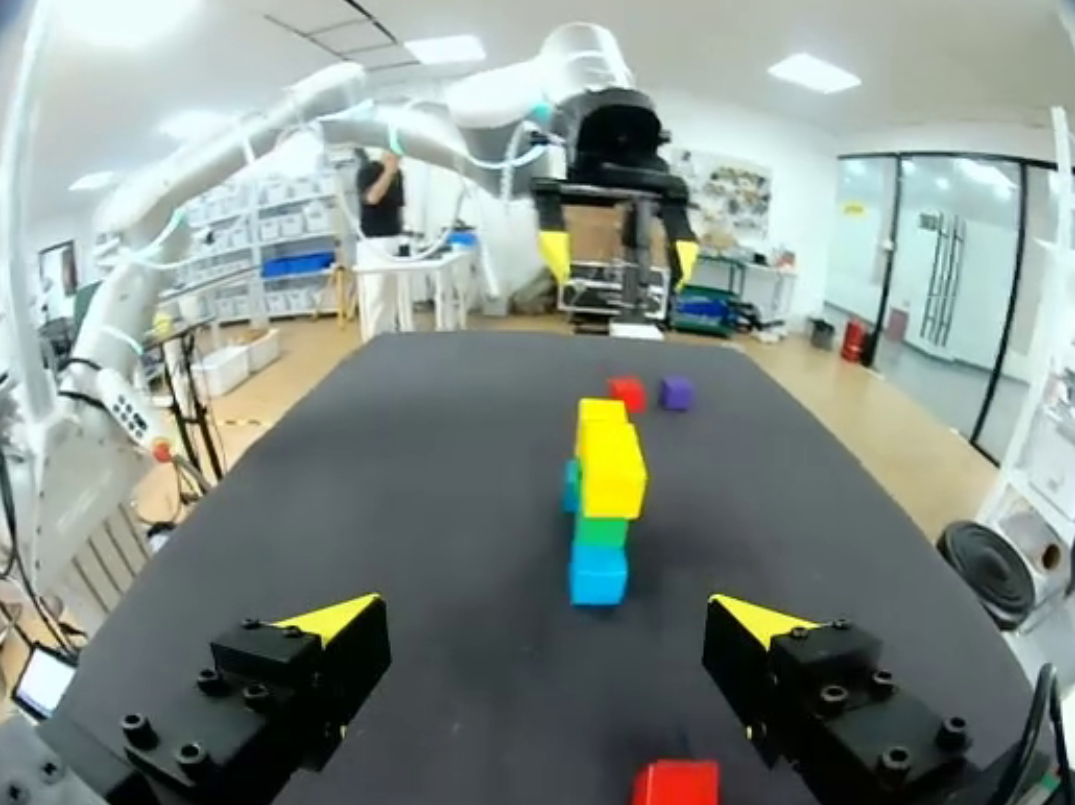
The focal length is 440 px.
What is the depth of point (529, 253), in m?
4.01
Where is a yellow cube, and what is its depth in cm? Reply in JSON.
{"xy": [612, 453], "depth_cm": 24.3}
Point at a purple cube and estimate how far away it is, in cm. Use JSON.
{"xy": [677, 391], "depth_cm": 50.7}
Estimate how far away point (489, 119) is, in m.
0.37
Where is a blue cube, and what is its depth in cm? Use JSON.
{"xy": [598, 572], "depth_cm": 24.5}
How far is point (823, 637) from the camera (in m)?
0.07
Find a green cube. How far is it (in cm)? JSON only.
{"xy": [593, 530], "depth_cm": 25.4}
